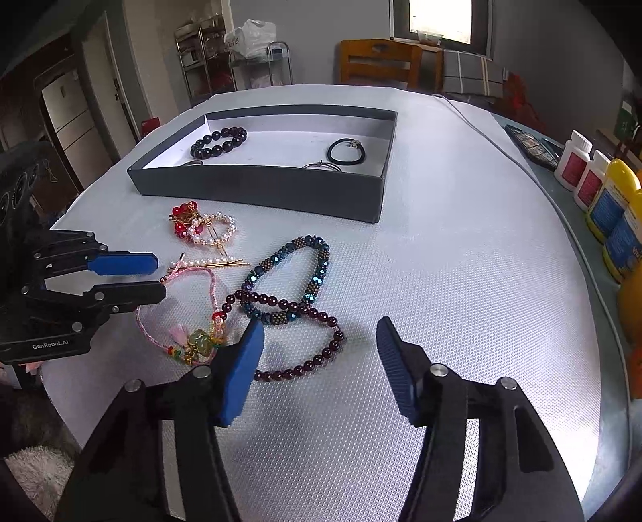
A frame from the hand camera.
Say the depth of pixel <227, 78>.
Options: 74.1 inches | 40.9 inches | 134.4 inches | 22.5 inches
74.1 inches
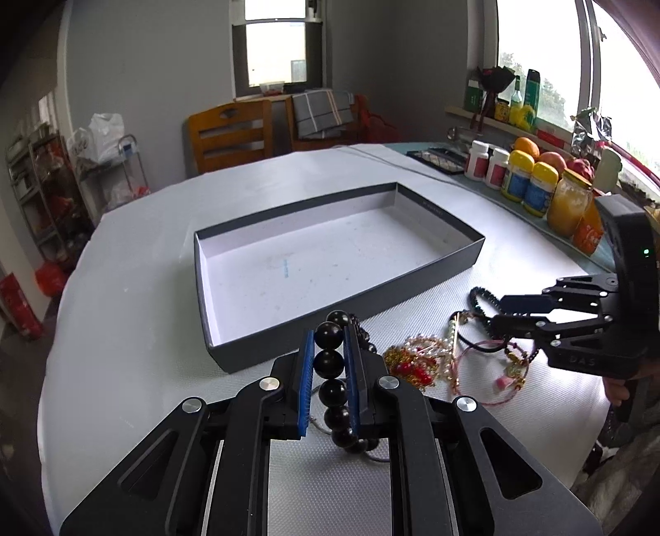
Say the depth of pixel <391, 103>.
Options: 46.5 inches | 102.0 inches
46.5 inches
